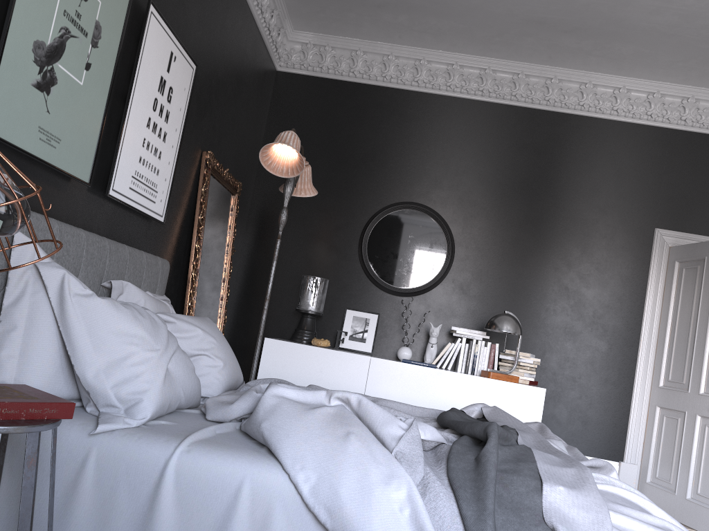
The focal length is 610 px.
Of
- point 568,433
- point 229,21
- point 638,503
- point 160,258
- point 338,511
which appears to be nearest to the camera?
point 338,511

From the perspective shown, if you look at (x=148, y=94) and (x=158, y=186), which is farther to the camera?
(x=158, y=186)

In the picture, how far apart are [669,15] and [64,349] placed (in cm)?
489

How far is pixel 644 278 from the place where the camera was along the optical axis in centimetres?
576

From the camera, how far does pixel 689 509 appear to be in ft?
16.2

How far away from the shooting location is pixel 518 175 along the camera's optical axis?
19.5ft

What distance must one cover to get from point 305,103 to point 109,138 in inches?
128

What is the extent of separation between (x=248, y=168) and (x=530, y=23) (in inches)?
110

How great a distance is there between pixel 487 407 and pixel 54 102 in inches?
105

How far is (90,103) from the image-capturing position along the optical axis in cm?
285

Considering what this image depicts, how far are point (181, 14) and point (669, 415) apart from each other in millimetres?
5023

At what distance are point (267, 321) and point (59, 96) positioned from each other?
3.57m

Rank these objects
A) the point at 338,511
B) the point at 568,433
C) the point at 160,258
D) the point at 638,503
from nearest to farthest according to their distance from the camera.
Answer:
the point at 338,511 → the point at 638,503 → the point at 160,258 → the point at 568,433

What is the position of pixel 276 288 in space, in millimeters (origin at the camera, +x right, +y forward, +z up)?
(-757, 5967, -106)

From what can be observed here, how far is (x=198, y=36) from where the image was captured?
4.09 metres

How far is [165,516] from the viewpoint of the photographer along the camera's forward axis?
1993mm

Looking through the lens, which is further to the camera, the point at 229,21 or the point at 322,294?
the point at 322,294

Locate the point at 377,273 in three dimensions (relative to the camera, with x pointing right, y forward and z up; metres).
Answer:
(0.22, 5.89, 0.04)

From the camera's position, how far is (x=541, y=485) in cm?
200

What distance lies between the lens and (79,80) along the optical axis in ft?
8.98

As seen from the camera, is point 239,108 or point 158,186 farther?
point 239,108

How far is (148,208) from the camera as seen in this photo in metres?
3.67

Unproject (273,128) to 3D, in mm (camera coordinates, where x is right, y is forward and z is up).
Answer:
(-807, 6140, 1497)
